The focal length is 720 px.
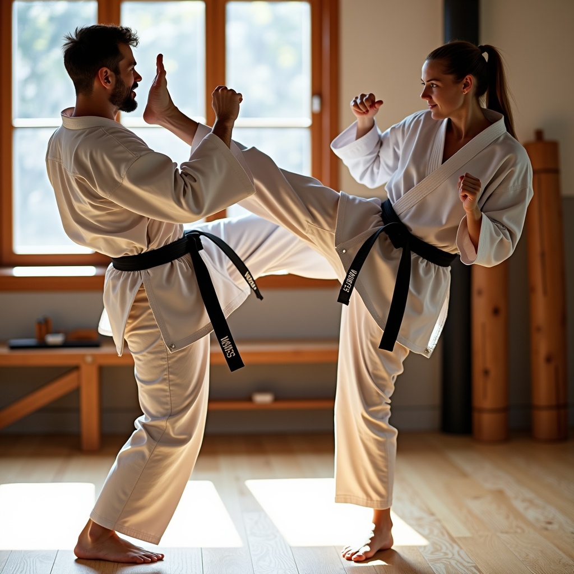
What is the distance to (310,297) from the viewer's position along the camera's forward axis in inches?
151

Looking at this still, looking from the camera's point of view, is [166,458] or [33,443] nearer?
[166,458]

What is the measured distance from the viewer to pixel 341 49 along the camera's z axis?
3744 mm

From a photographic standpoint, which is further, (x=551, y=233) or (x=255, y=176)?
(x=551, y=233)

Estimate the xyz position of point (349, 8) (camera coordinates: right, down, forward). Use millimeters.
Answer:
(324, -1448, 3740)

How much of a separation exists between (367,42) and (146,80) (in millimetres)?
1175

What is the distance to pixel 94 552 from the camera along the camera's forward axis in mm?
2145

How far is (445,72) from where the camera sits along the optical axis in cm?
212

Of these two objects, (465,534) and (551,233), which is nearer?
(465,534)

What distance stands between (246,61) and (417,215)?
1992 mm

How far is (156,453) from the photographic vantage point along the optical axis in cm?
208

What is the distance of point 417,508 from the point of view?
267cm

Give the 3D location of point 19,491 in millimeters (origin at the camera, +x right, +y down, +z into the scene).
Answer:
(-1044, 799, 2811)

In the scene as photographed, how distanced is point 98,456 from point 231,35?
224 cm

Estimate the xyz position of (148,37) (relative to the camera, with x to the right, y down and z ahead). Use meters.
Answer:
(-0.73, -1.32, 3.80)

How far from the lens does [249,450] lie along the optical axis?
346 cm

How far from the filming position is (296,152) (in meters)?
3.88

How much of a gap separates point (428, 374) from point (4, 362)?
7.05 ft

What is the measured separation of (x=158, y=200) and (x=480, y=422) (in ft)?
7.75

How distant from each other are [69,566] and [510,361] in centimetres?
262

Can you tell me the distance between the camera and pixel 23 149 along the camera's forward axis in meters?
3.79
